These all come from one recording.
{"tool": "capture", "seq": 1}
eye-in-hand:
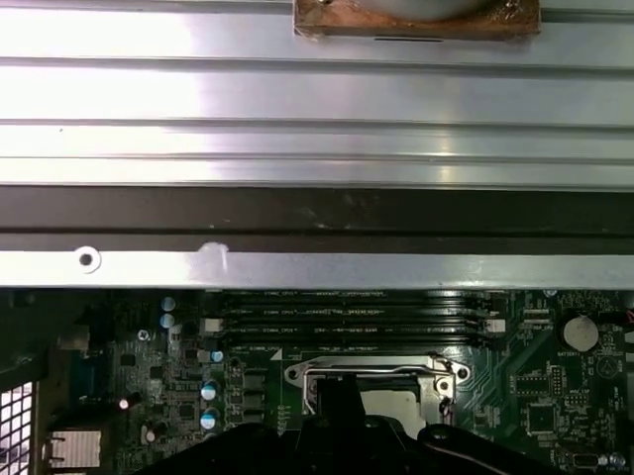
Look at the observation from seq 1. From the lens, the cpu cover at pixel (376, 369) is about 213 mm away.
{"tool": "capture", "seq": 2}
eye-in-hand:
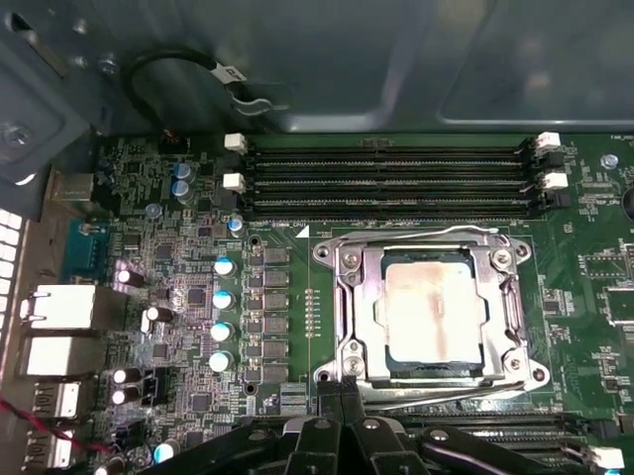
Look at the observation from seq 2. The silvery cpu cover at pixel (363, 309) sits 172 mm from the camera.
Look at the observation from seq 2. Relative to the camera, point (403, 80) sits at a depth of 166 mm.
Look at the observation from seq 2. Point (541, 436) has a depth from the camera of 162 mm.
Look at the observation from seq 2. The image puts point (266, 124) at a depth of 196 mm.
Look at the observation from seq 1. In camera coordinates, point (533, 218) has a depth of 71 mm.
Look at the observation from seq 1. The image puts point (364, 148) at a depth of 256 mm.
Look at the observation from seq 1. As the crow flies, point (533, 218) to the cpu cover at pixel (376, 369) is 160 mm.
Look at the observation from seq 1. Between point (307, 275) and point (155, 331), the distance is 173 mm.
